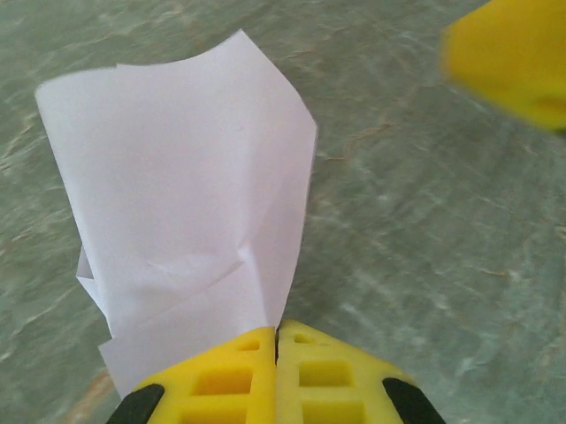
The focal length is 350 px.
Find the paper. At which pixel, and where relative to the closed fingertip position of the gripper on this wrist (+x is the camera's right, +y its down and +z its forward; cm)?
(186,203), offset (-3.5, -3.8, 3.4)

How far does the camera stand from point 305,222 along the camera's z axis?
135 mm

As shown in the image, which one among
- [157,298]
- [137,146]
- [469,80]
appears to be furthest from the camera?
[137,146]

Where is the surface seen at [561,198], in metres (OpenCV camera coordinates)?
(0.128, -0.007, 0.156)

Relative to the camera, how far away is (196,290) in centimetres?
11.6

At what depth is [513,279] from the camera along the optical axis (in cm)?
13.6

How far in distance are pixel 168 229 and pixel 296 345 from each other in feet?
0.220

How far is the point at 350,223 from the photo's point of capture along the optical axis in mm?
137

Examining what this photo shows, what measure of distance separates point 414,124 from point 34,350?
0.561ft

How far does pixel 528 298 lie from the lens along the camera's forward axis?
134 mm

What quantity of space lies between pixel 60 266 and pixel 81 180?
0.103 ft

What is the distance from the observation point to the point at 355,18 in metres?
0.187

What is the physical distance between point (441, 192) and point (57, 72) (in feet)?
0.564

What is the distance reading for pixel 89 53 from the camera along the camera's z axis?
0.153 metres

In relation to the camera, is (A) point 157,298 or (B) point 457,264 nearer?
(A) point 157,298

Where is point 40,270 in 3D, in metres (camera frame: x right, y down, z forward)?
(-0.079, 0.019, 0.114)

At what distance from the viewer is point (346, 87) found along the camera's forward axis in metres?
0.165

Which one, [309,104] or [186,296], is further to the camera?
[309,104]
